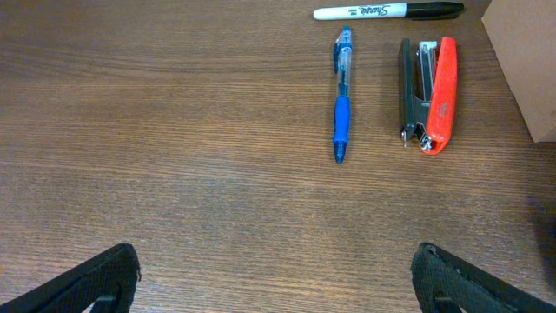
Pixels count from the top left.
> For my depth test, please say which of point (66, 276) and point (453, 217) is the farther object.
point (453, 217)
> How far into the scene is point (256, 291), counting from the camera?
17.5 centimetres
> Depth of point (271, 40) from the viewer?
28.0 centimetres
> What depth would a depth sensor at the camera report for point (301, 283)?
17.4 centimetres
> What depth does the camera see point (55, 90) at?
28.4 centimetres
